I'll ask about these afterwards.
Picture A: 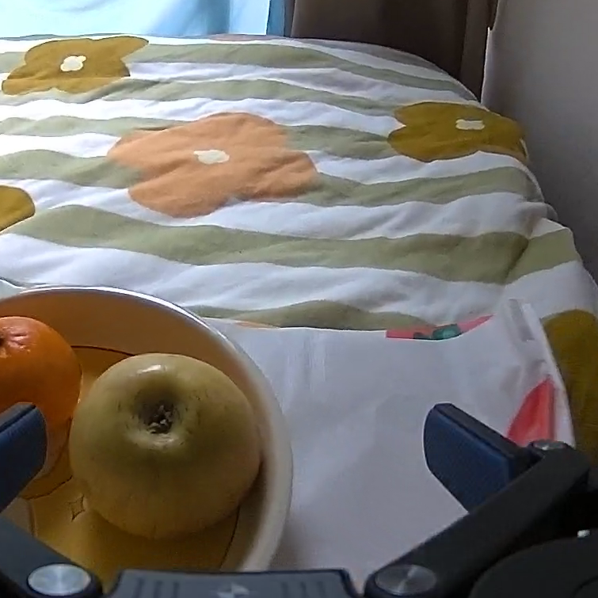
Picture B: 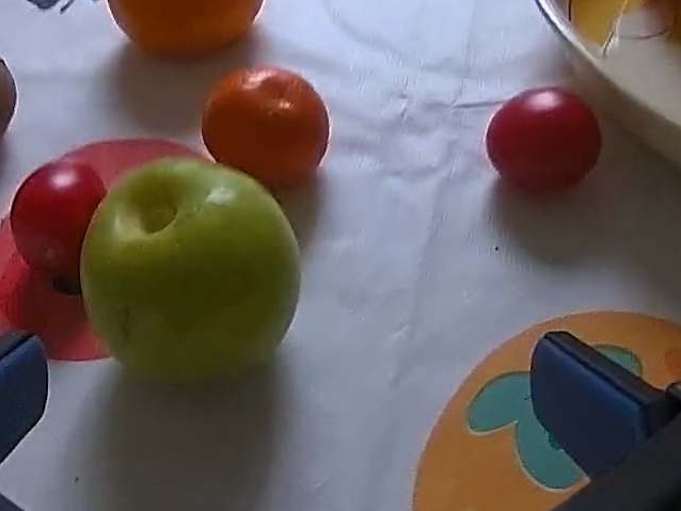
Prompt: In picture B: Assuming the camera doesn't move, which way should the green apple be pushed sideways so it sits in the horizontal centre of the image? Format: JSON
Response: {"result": "right"}

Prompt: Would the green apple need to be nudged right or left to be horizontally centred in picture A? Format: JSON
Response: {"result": "right"}

